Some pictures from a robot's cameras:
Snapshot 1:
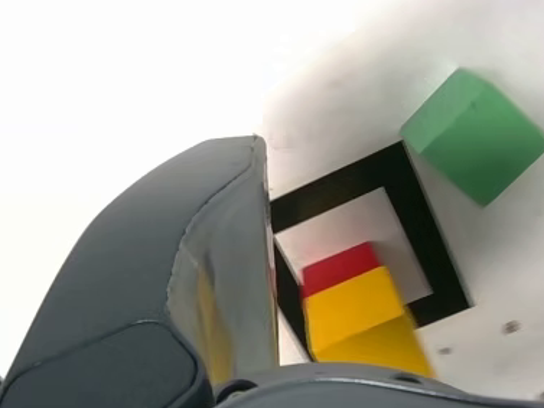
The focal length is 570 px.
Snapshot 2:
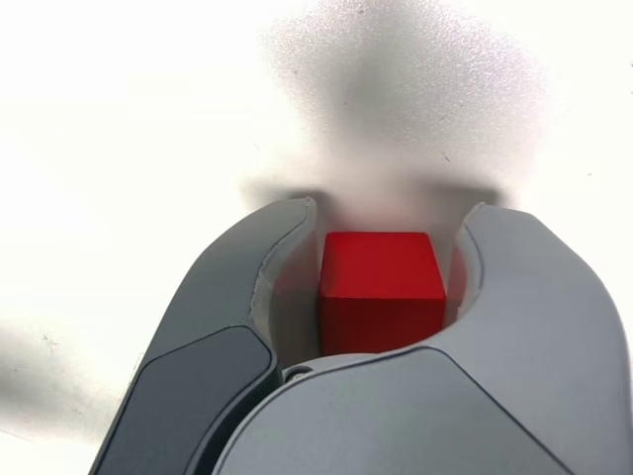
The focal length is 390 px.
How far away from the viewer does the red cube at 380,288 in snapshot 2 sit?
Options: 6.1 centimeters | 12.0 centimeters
12.0 centimeters
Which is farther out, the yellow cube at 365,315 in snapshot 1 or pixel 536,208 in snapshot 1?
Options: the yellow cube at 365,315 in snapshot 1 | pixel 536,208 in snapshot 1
pixel 536,208 in snapshot 1
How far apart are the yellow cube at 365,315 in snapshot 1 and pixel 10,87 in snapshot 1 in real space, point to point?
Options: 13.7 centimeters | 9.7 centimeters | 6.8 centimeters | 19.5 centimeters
19.5 centimeters
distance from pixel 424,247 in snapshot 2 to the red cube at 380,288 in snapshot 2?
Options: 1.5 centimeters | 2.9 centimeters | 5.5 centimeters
2.9 centimeters
